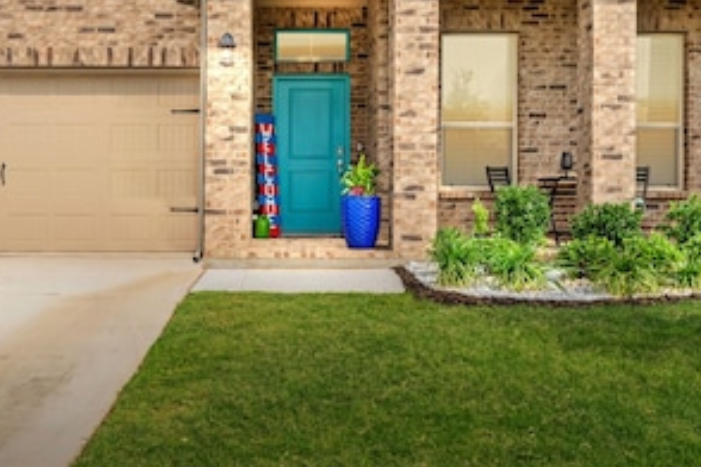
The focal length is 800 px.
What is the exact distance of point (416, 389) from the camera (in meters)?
4.74

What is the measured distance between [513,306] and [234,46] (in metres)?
4.81

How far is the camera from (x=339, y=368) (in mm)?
5188

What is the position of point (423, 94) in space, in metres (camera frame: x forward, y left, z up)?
(9.77, -0.90, 1.72)

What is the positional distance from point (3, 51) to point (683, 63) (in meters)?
9.46

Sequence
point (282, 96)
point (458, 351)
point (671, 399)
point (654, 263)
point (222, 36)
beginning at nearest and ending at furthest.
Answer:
point (671, 399)
point (458, 351)
point (654, 263)
point (222, 36)
point (282, 96)

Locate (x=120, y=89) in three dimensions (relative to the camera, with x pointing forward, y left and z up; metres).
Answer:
(11.17, 3.17, 2.00)

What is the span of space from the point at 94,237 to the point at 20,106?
2076 mm

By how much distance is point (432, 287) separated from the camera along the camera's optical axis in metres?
8.00

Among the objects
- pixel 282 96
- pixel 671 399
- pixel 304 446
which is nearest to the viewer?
pixel 304 446

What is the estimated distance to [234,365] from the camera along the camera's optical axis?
5.28 meters

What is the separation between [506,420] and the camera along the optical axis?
4191 millimetres

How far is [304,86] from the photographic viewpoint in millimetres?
11589

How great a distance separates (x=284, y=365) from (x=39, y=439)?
1617mm

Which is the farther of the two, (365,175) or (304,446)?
(365,175)

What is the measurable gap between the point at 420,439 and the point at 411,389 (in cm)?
82

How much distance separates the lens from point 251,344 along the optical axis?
228 inches

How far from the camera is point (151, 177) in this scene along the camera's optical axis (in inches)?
440

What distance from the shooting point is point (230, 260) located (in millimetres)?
9825

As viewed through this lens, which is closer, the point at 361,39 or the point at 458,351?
the point at 458,351

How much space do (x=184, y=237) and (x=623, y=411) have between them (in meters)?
7.99

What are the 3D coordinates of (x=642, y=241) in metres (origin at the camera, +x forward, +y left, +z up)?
(8.03, -2.97, -0.08)

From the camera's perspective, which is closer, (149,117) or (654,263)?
(654,263)
